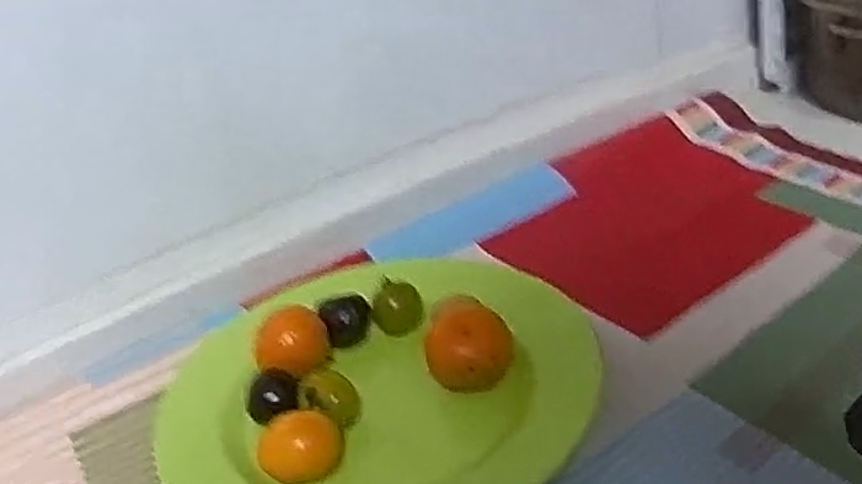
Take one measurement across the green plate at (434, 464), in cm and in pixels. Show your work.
Physical size ≈ 21.4 cm
Edges: (157, 468), (600, 354)
Size in the image = √((600 - 157)² + (468 - 354)²) = 457 px
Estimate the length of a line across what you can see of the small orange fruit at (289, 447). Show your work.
Physical size ≈ 3.7 cm
Edges: (257, 447), (342, 447)
Size in the image = 342 - 257 = 85 px
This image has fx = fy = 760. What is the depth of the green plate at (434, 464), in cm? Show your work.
Distance = focal length × physical size / size in the image = 760 × 21.4 / 457 = 35.6 cm
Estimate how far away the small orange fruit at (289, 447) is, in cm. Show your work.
Distance = focal length × physical size / size in the image = 760 × 3.7 / 85 = 33.1 cm
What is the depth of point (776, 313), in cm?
37.0
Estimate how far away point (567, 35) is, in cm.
53.4
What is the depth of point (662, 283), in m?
0.417
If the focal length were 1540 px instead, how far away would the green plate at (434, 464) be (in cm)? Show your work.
Distance = focal length × physical size / size in the image = 1540 × 21.4 / 457 = 72.1 cm
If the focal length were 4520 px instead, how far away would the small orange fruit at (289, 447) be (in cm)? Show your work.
Distance = focal length × physical size / size in the image = 4520 × 3.7 / 85 = 196.8 cm
